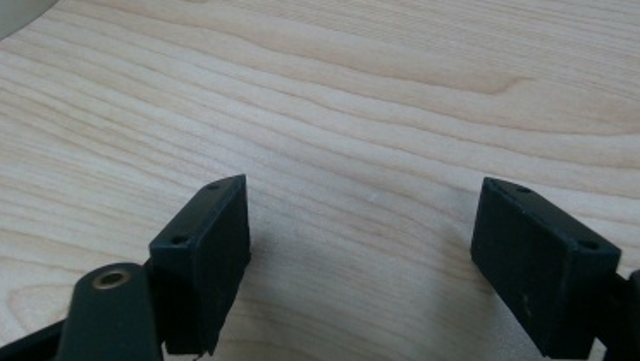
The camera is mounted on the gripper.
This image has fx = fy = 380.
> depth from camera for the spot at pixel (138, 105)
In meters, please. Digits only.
0.136
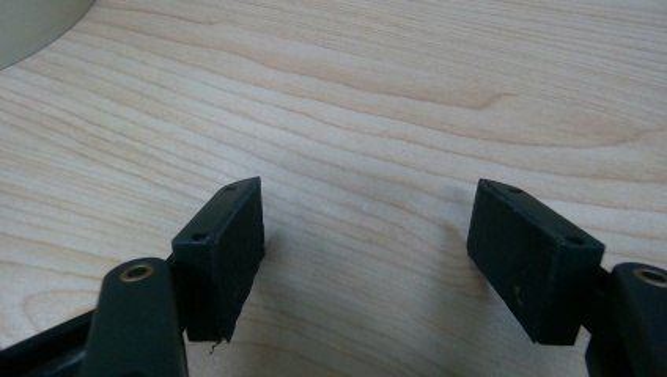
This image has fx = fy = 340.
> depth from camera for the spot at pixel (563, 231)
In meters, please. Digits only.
0.067
